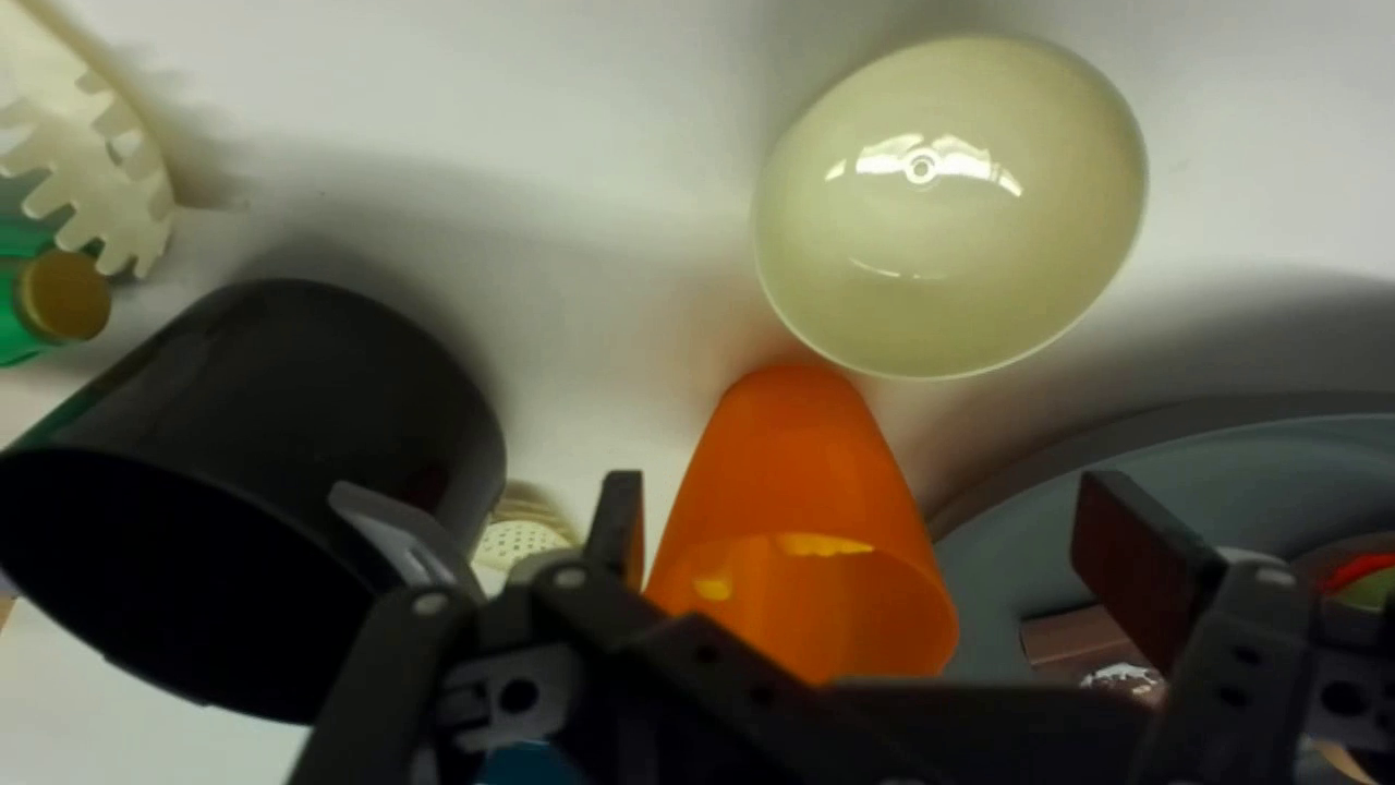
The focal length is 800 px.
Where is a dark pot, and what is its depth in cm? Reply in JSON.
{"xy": [300, 382], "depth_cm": 19.7}
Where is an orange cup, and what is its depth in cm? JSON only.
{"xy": [801, 470], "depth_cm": 20.2}
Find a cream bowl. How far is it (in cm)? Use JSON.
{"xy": [947, 207], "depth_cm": 19.1}
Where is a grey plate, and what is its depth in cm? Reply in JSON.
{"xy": [987, 583], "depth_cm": 28.9}
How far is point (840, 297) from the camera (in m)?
0.199
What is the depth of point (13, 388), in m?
0.283
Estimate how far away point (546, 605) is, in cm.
10.9
